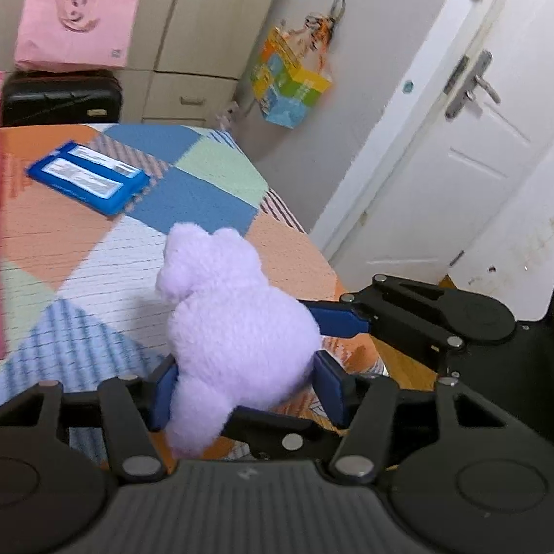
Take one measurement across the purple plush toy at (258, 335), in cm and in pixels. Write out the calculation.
Real span ≈ 6.6 cm
Edge pixels: (169, 342), (319, 331)
Apparent span = √((319 − 169)² + (342 − 331)²) = 150 px
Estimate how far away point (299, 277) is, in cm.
40.0
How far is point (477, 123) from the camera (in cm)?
83.4
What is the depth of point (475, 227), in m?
1.354
